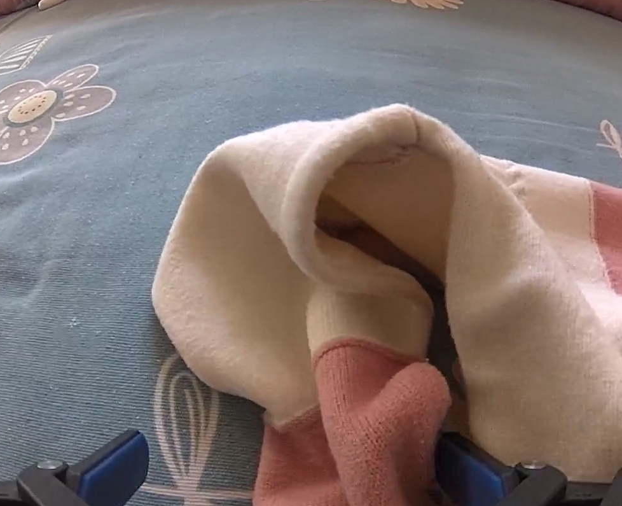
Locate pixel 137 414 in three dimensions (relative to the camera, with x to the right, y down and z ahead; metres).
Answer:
(-0.070, 0.064, 0.174)

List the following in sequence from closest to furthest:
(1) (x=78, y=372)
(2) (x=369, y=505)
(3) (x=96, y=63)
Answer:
(2) (x=369, y=505), (1) (x=78, y=372), (3) (x=96, y=63)

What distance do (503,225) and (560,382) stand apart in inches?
1.77

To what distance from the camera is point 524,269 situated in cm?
11.7

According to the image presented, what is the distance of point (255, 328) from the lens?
16.3cm

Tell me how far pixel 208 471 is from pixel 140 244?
0.423ft

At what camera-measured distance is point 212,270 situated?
0.18 m

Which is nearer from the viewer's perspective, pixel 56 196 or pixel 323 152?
pixel 323 152

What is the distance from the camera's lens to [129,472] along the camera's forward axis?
0.12m

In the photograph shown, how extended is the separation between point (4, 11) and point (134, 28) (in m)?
0.48

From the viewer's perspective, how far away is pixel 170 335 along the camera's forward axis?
182 mm

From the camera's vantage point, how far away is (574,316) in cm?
10.7

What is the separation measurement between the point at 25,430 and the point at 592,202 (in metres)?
0.30

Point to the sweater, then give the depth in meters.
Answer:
(519,291), 0.115 meters

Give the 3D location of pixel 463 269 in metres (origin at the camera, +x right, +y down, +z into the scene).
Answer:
(0.042, 0.004, 0.126)

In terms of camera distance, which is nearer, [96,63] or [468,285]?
[468,285]

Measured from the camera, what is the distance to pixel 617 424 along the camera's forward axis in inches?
3.60

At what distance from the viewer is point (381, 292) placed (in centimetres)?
13.9
